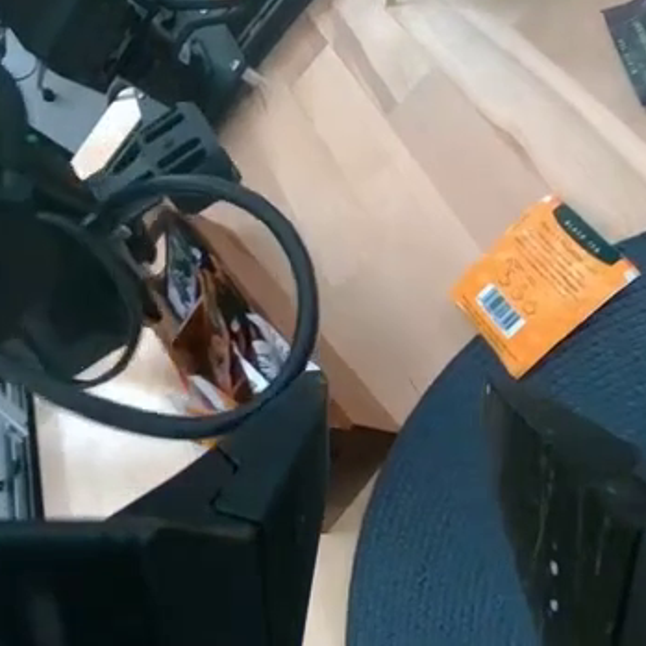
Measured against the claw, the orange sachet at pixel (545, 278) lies right.
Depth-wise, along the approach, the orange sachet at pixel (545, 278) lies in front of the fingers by 0.19 m.
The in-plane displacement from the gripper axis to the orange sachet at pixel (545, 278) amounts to 0.08 m right and 0.03 m down.
